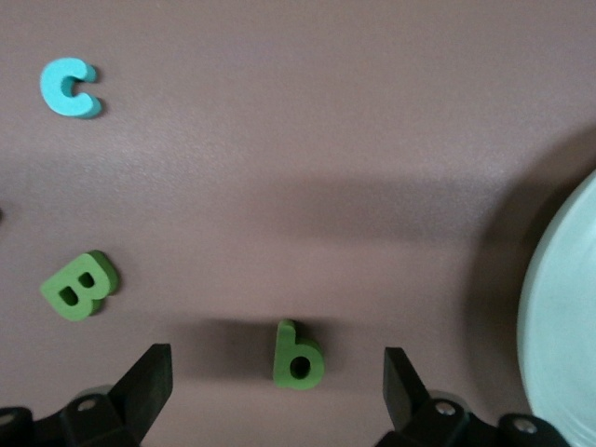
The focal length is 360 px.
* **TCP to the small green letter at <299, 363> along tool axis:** 16 mm.
